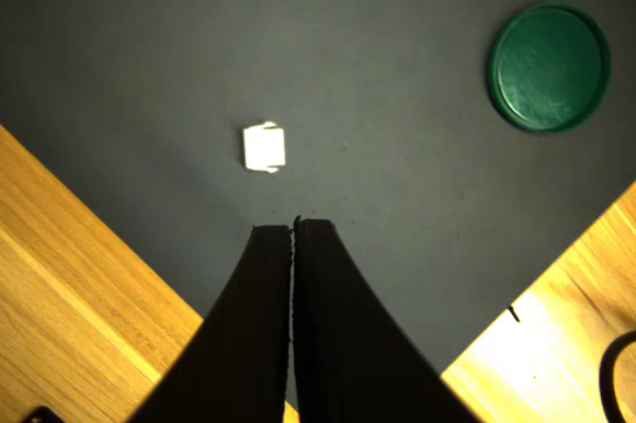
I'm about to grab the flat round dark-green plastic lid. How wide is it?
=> approx. 0.071 meters
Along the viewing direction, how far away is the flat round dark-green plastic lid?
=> approx. 0.381 meters
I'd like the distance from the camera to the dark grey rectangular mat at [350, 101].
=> approx. 0.376 meters
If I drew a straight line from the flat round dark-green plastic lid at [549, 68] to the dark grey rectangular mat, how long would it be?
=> approx. 0.115 meters
